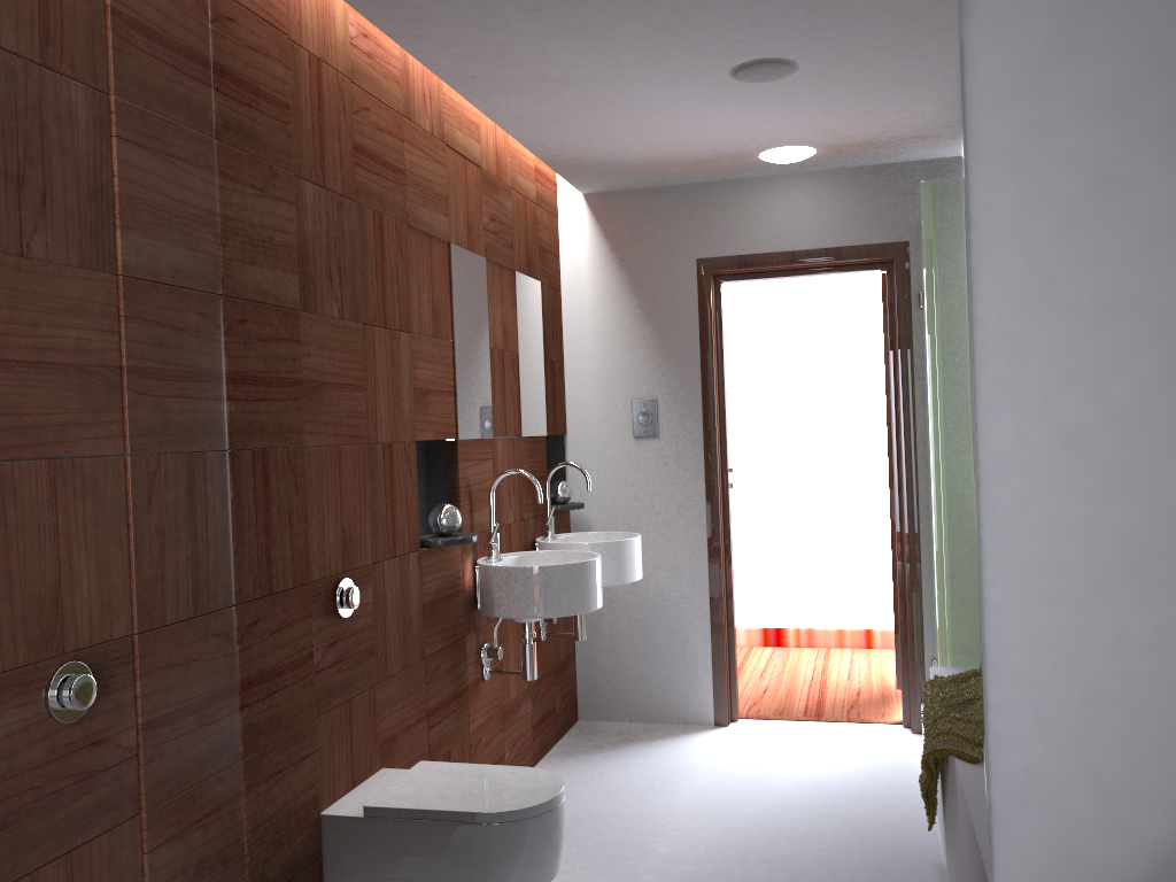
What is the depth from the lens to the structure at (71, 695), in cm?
164.7
